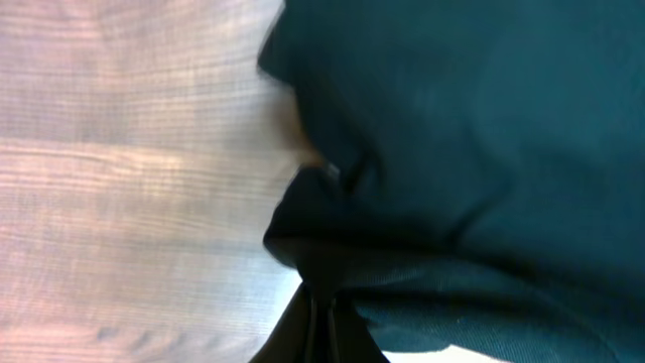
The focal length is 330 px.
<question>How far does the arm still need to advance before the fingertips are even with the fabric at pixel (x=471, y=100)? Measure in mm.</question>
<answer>142 mm ahead.</answer>
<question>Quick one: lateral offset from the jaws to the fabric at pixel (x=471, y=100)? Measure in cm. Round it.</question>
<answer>For the fabric at pixel (x=471, y=100): 10 cm to the right.</answer>
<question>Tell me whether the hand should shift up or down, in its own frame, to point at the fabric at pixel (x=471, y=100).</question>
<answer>To aim directly at the fabric at pixel (x=471, y=100), the end effector must shift, in its own frame, up.</answer>
